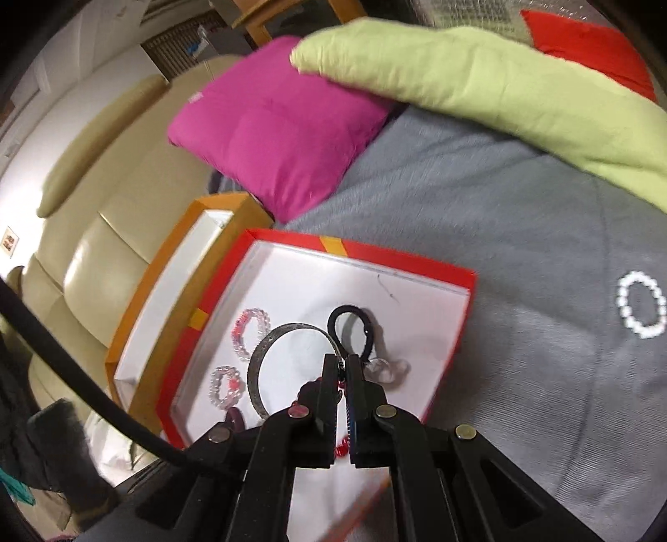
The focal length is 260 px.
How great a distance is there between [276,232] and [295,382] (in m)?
0.154

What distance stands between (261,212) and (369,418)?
300 mm

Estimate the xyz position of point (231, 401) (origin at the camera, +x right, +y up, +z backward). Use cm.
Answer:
(-9.8, -10.1, -21.0)

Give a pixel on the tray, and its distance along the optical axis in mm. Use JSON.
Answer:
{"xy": [399, 260], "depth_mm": 182}

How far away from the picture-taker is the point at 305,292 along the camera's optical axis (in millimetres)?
235

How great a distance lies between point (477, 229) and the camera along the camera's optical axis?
7.73 inches

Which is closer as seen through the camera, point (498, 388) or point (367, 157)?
point (498, 388)

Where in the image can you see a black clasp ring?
[350,321]

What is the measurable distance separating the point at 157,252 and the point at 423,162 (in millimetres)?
438

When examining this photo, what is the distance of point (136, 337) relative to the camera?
0.320 metres

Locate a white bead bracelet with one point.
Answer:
[640, 302]

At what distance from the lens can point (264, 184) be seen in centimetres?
30.1

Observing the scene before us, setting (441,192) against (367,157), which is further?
(367,157)

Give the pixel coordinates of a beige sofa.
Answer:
(96,233)

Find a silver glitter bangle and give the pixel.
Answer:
(259, 367)

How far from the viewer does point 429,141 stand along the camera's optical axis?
0.279m

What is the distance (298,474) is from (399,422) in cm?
13.6

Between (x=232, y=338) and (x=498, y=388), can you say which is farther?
(x=232, y=338)

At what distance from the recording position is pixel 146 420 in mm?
232

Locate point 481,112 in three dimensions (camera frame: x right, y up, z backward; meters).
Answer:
(0.162, 0.203, -0.200)

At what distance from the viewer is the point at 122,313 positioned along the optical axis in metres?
0.381

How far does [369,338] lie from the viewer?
177 millimetres
